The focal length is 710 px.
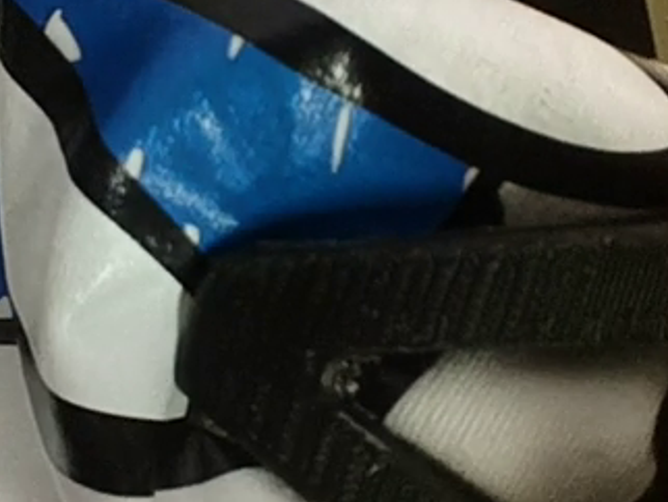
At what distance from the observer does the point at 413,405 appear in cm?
6.3

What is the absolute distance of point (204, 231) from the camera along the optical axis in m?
0.068

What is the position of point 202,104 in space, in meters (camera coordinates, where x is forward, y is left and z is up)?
(0.065, 0.012, 0.014)

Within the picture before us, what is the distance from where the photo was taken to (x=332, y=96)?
65 mm

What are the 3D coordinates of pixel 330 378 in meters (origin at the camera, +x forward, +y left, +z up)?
(0.062, 0.000, -0.011)

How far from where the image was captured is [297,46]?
0.065 m

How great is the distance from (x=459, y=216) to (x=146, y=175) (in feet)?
0.100

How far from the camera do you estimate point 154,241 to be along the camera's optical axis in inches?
2.65

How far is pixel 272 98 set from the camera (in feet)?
0.213

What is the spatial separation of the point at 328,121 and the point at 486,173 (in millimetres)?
16

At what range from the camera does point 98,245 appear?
6.6 cm

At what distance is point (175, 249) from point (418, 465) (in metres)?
0.031

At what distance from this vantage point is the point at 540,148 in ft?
0.216

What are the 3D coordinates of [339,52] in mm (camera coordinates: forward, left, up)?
(66, -1, 19)

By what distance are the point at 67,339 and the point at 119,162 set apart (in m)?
0.018

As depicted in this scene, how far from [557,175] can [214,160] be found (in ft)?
0.107

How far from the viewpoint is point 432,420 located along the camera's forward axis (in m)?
0.063
